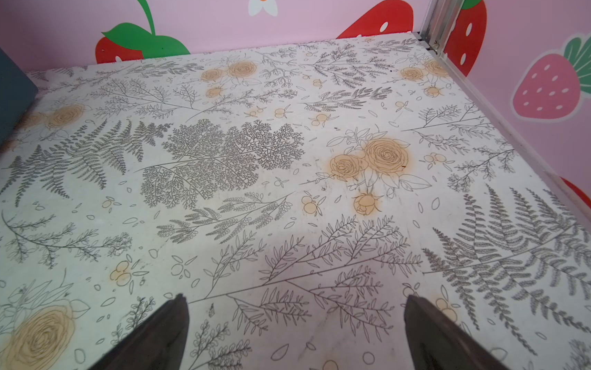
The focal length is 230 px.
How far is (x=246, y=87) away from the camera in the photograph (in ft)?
0.956

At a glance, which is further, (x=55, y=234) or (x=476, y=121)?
(x=476, y=121)

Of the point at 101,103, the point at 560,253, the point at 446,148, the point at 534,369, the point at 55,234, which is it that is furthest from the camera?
the point at 101,103

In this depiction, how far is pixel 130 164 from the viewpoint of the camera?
22.5cm

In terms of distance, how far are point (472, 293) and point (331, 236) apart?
97 mm

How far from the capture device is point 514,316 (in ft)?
0.480

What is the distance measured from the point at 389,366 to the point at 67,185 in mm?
293

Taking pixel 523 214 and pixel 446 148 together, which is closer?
pixel 523 214

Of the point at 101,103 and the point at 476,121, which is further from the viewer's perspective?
the point at 101,103

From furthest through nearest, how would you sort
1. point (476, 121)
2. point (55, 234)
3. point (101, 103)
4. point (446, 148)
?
point (101, 103)
point (476, 121)
point (446, 148)
point (55, 234)

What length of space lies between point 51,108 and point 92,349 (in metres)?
0.288

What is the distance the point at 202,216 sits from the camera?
0.191 meters

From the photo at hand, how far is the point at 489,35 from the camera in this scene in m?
0.303

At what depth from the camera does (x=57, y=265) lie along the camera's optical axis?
0.171 metres

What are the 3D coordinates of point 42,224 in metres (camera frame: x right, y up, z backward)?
(-0.209, -0.030, -0.191)

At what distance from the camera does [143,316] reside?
0.493ft

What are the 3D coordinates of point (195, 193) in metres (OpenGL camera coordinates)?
(-0.088, -0.006, -0.204)

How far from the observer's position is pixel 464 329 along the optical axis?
0.469ft

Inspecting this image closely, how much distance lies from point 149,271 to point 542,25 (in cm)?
42.9

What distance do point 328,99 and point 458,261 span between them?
0.196 meters

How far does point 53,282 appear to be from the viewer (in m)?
0.165

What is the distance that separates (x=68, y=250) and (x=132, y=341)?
0.165 m

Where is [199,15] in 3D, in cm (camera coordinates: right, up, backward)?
(-14.3, 23.7, -34.3)
